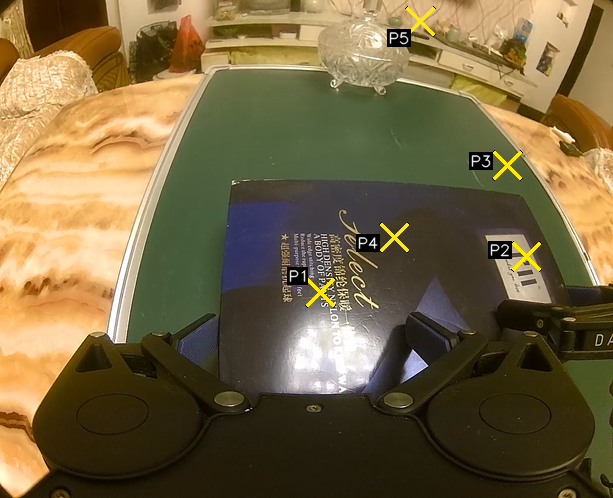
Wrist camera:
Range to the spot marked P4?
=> Its depth is about 175 millimetres.
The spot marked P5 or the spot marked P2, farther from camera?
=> It would be the spot marked P5.
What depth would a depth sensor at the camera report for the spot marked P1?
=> 149 millimetres or so.
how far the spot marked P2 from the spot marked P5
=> roughly 2193 millimetres
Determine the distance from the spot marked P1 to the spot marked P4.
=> That's roughly 62 millimetres.
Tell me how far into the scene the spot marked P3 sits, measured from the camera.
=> 373 millimetres.
